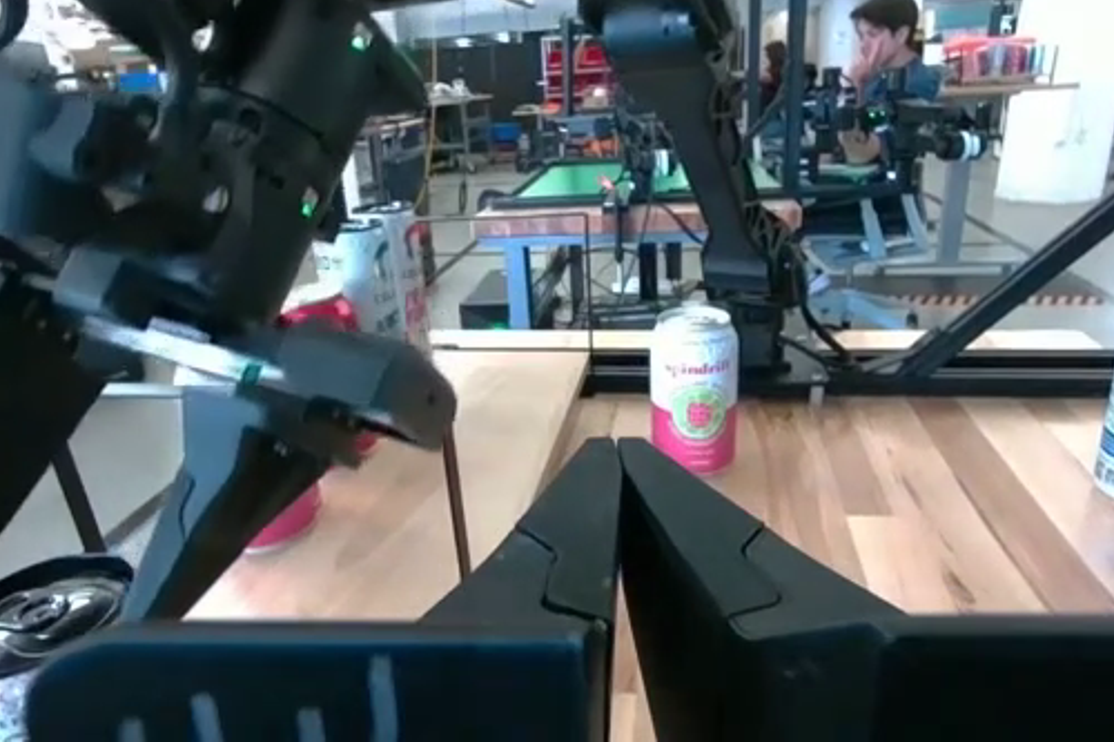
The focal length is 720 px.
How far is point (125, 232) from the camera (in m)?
0.18
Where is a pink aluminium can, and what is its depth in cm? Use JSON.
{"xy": [694, 333], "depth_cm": 52.2}
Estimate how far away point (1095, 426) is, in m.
0.59
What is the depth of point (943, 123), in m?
1.50
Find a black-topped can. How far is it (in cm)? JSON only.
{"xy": [54, 600], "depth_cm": 22.2}
